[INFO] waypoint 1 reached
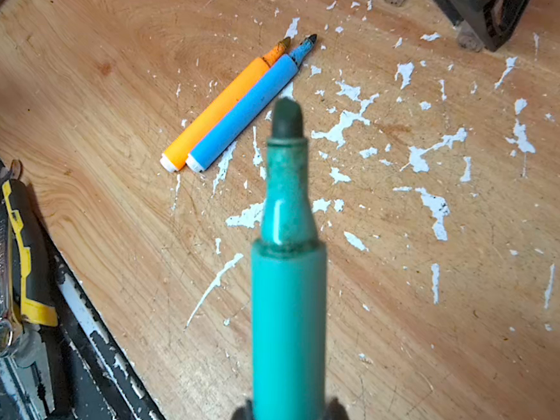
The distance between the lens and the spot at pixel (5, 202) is 33.9 centimeters.
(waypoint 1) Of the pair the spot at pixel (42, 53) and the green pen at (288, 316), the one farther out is the spot at pixel (42, 53).
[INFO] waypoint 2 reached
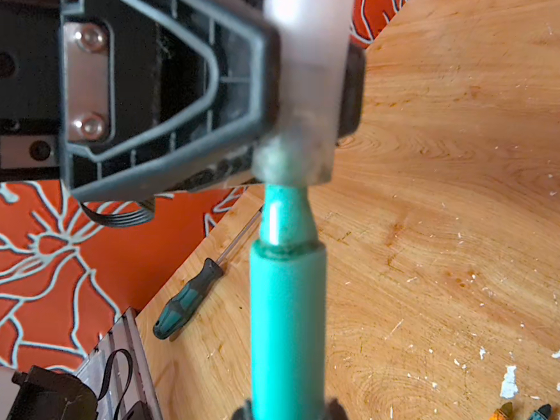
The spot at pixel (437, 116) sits 47.9 centimeters from the camera.
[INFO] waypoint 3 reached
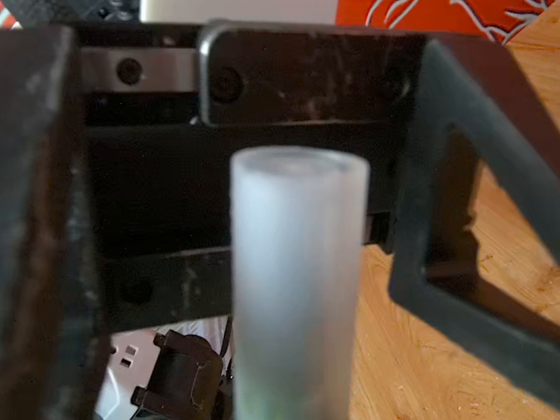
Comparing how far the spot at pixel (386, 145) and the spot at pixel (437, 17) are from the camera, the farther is the spot at pixel (437, 17).
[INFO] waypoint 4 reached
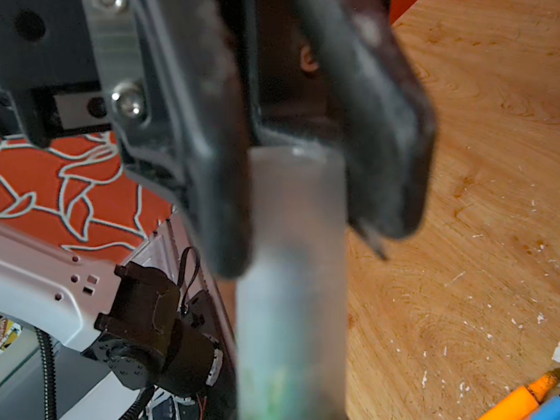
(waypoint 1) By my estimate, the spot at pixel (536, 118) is 23.2 centimeters from the camera.
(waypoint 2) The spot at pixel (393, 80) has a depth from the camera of 59.1 centimeters.
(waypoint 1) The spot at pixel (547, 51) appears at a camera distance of 24.3 centimeters.
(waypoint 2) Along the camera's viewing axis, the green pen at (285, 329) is 7.4 centimeters out.
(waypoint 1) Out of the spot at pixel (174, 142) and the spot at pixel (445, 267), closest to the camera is the spot at pixel (445, 267).
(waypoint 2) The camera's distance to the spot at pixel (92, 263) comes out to 66.2 centimeters.
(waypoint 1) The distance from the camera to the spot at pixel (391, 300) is 22.6 centimeters.
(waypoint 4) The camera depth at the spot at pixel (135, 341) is 38.5 centimeters.
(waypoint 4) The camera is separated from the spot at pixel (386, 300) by 40.6 centimeters.
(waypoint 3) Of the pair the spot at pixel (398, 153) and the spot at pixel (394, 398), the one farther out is the spot at pixel (394, 398).
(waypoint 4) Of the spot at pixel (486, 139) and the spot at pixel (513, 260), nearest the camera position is the spot at pixel (513, 260).
